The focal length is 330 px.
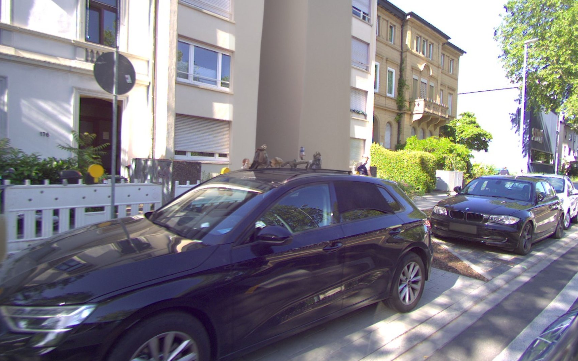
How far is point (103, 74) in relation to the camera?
474 cm

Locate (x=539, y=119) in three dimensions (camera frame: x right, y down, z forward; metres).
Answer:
(32.65, -7.70, 44.58)

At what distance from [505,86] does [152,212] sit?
52214 mm

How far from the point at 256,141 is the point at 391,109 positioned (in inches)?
480

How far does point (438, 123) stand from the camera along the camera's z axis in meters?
27.2

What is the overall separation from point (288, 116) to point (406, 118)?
11.2 metres

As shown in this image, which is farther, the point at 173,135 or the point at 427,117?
the point at 427,117

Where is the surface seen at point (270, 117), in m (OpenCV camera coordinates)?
(-0.83, -2.74, 15.03)

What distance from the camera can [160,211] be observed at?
316 cm

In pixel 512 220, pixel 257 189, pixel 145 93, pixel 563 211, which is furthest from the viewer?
pixel 145 93

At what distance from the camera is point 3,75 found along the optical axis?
9401 mm

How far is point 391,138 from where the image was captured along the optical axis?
24053 mm

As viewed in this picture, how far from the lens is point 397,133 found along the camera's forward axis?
79.6 ft

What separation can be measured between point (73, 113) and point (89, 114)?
62 centimetres

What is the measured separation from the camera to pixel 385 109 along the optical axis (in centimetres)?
2298

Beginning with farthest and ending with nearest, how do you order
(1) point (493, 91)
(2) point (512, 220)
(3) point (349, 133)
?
(1) point (493, 91) > (3) point (349, 133) > (2) point (512, 220)

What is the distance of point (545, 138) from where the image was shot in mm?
46483

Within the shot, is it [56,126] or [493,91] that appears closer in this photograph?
[56,126]

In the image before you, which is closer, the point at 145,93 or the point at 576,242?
the point at 576,242

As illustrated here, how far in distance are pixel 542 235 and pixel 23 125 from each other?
1368 cm

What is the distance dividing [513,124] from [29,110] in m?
50.4

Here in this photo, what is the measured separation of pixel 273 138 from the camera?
16.3m

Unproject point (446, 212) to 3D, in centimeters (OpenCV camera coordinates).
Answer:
(317, 63, 687)
